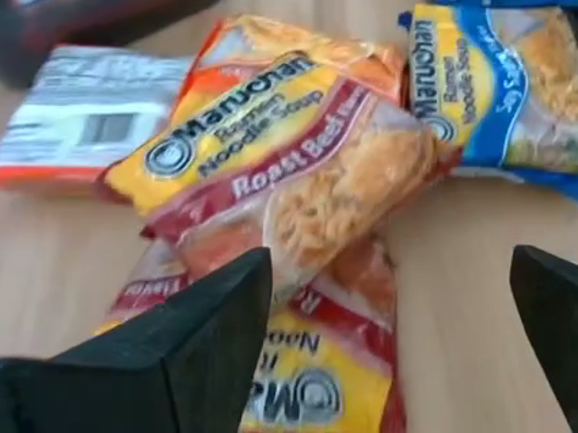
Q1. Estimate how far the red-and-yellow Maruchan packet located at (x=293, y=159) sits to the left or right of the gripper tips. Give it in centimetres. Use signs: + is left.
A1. 3.5

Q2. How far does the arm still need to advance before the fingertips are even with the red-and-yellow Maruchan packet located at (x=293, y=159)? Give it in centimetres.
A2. 8.2

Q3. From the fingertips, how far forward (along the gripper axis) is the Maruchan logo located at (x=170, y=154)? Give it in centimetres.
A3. 9.0

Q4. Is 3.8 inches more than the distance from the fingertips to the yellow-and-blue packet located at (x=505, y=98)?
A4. No.

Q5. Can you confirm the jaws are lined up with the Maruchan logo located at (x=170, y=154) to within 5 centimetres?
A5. No.

